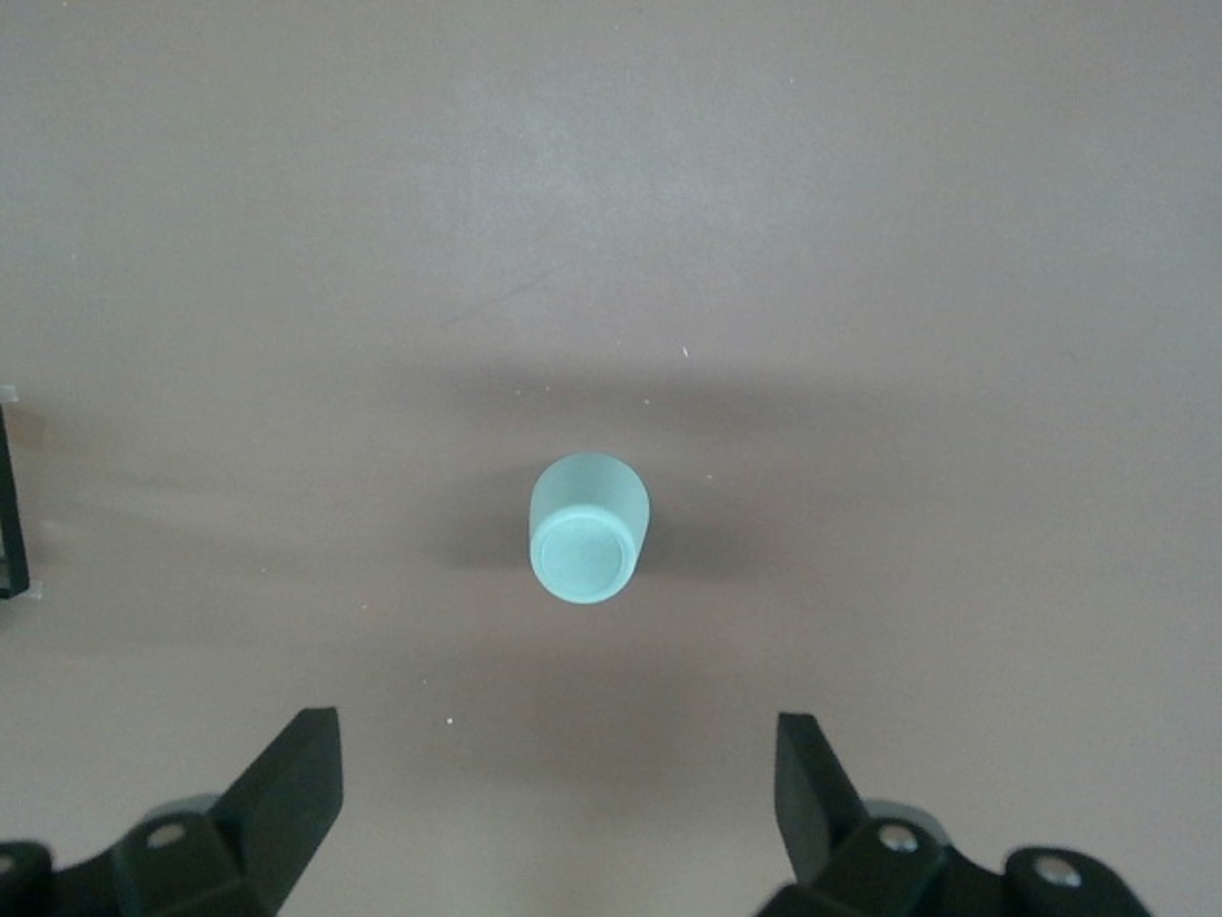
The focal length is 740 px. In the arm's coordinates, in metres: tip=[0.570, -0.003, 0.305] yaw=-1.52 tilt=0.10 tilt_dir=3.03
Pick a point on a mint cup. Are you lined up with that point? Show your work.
Mint cup: at (589, 528)
Going straight down, the gripper lands at: (601, 451)
Gap right in the image ≈ -0.004 m
Gap up in the image ≈ -0.025 m
Image right, in the arm's axes = (cos(yaw), sin(yaw)) = (cos(-1.52), sin(-1.52)) = (0.051, -0.999)
Image up, in the arm's axes = (-sin(yaw), cos(yaw)) = (0.999, 0.051)
Move = gap right × image right + gap up × image up = -0.004 × (0.051, -0.999) + (-0.025) × (0.999, 0.051) = (-0.025, 0.003) m
Target = tip + move = (0.570, -0.003) + (-0.025, 0.003) = (0.545, 0.000) m
Distance to move = √((-0.025)² + 0.003²) = 0.025 m
Lined up (within 0.02 m)? 0.025 ≥ 0.02, so no
